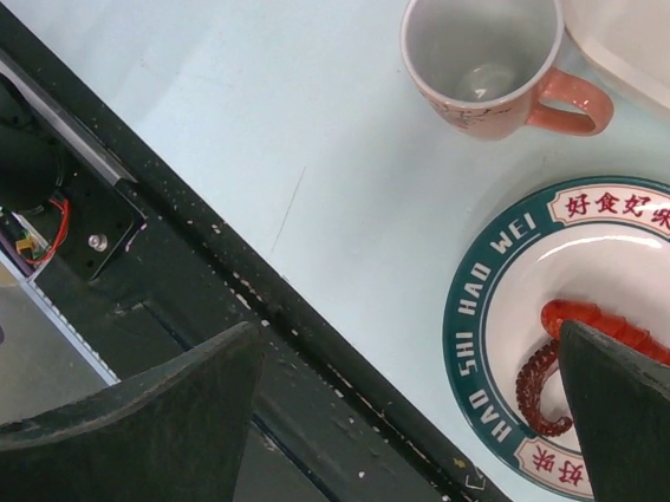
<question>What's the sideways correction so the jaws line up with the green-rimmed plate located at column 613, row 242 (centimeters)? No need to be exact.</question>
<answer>13 centimeters right.</answer>
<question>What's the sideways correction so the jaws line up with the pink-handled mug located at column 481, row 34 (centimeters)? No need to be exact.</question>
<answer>4 centimeters right.</answer>
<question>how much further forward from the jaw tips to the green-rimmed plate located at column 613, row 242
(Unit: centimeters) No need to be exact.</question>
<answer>That'd be 14 centimeters.</answer>
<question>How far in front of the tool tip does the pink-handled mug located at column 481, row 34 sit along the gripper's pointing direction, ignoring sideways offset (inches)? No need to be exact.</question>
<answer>It's 9 inches.</answer>
